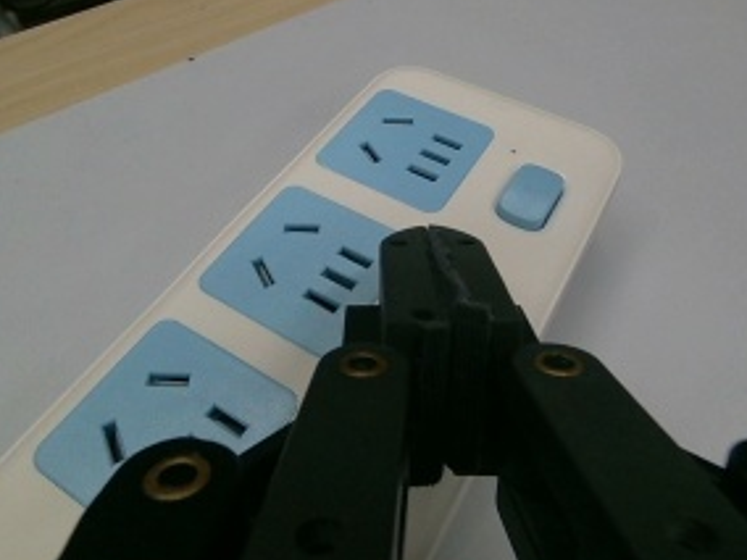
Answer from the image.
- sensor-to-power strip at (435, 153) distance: 6 inches
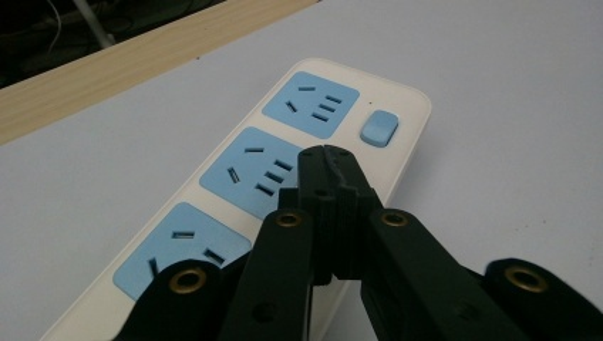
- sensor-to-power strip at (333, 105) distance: 5 inches
